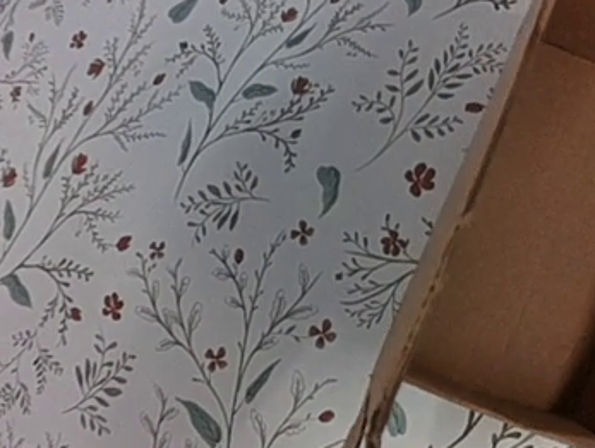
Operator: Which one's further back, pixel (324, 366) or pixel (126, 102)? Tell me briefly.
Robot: pixel (126, 102)
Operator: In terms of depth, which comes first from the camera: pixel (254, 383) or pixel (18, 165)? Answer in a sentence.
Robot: The closer one is pixel (254, 383).
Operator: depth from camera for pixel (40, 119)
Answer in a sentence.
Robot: It's about 0.414 meters away.
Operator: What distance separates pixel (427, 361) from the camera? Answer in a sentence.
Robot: It's roughly 0.248 meters from the lens.
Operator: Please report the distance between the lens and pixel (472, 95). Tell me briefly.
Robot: About 0.295 meters.
